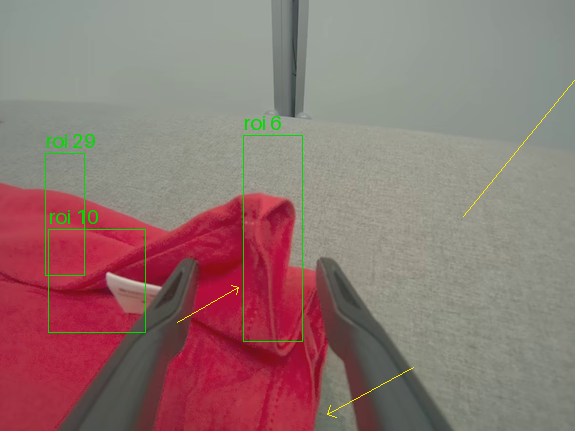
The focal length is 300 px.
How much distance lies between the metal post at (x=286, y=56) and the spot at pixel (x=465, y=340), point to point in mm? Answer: Looks like 611mm.
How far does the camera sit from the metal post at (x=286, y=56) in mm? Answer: Approximately 614mm.
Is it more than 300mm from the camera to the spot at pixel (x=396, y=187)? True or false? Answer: false
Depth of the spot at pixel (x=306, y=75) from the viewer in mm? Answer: 619mm from the camera.
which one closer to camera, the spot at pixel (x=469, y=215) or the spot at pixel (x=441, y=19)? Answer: The spot at pixel (x=469, y=215) is nearer.
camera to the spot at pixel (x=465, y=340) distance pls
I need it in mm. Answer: Looks like 136mm.
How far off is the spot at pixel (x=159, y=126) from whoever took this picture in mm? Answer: 308mm, roughly.
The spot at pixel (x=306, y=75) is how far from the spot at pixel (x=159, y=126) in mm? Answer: Roughly 400mm.
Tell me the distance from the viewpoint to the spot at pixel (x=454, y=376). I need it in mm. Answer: The spot at pixel (x=454, y=376) sits about 123mm away.
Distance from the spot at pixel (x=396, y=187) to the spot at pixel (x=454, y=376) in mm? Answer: ~133mm
